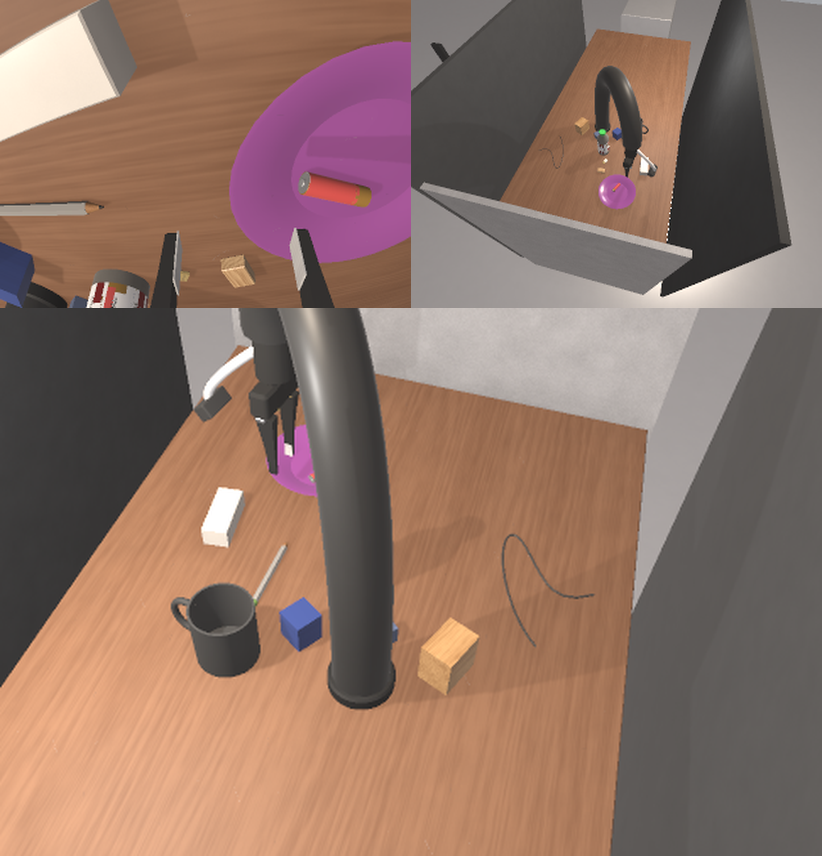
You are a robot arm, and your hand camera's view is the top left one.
From where the picture was taken, the block at (47, 75) is about 11 cm away.
Between the block at (47, 75) and the plate at (365, 138), the distance is 17 cm.
The estimated depth of the plate at (365, 138) from the camera is 16 cm.
A string stretched from the surface at (381, 158) to the pencil at (38, 208) would measure 24 cm.
